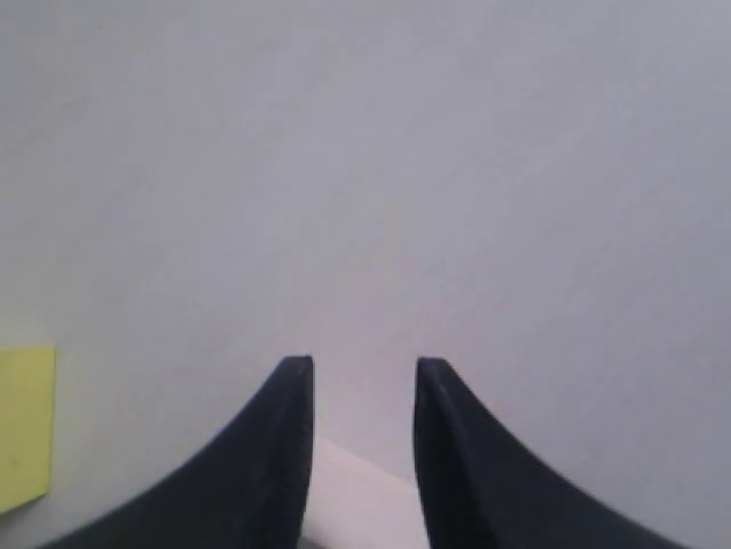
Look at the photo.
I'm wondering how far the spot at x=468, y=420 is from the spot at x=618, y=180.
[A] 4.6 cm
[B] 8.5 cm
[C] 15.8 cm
C

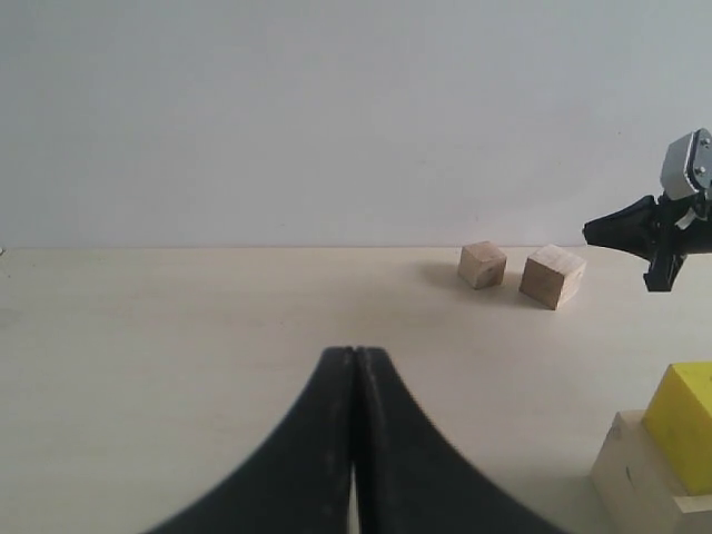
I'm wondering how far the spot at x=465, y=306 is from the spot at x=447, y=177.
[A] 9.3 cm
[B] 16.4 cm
B

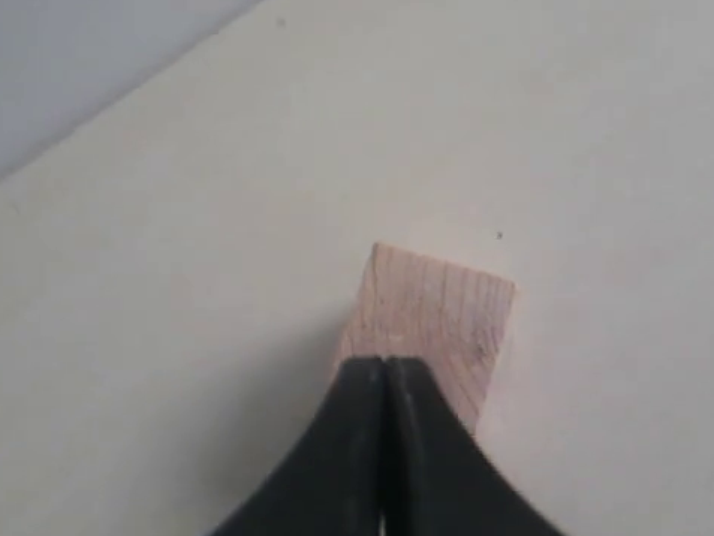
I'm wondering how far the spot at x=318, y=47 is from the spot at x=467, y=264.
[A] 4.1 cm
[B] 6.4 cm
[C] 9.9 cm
C

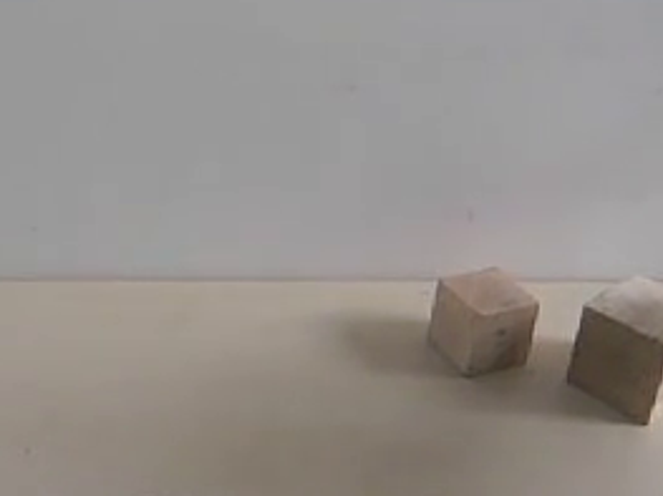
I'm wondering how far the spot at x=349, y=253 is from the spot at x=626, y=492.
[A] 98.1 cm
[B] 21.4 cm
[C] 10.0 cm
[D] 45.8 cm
B

